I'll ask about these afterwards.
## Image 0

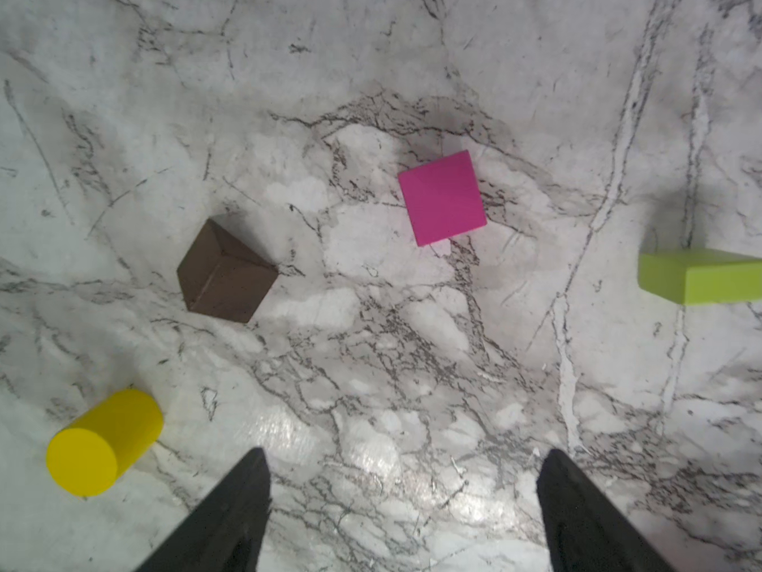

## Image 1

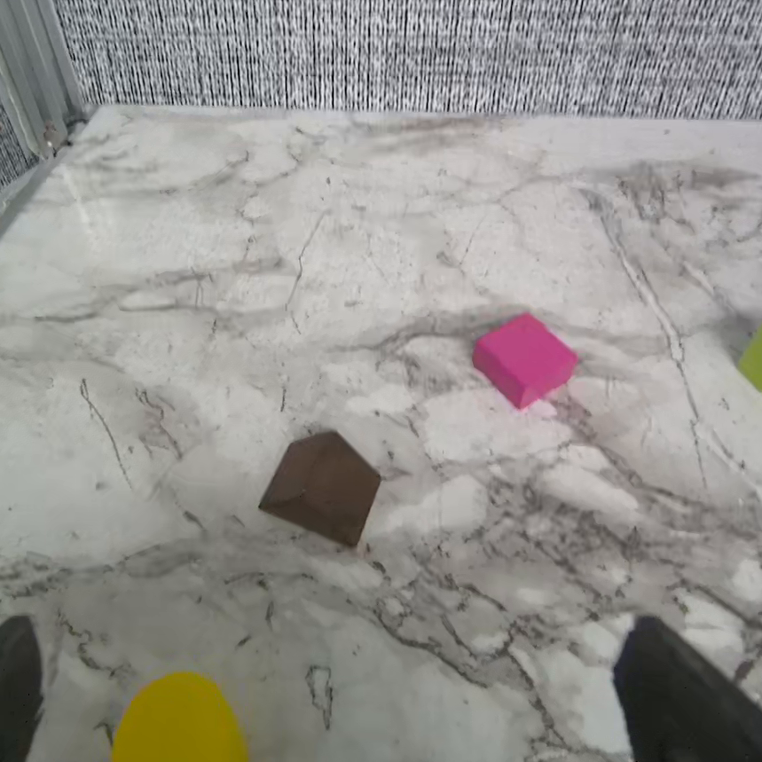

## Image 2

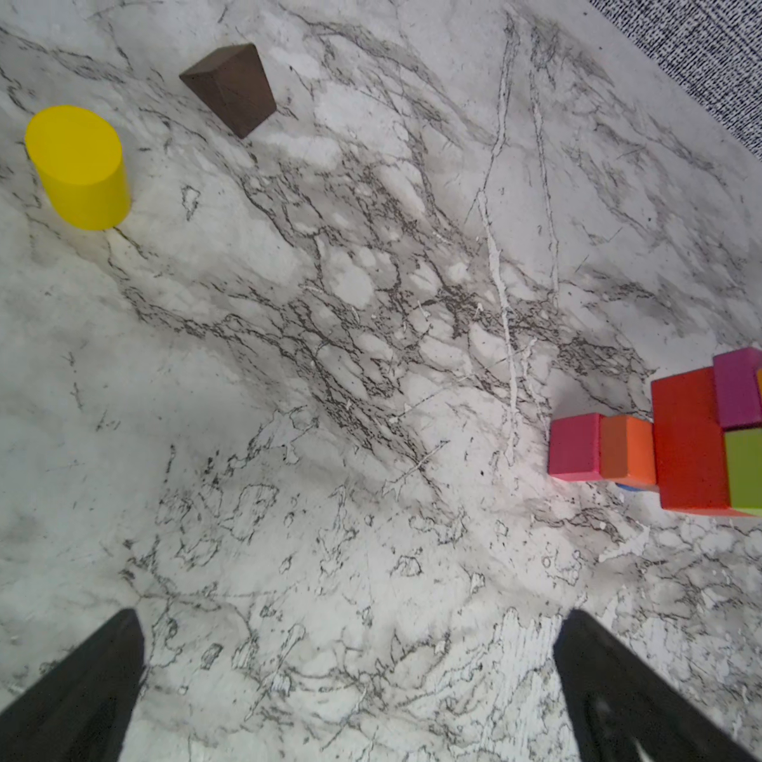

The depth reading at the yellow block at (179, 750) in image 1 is 147 millimetres.
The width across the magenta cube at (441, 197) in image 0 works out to 30 millimetres.
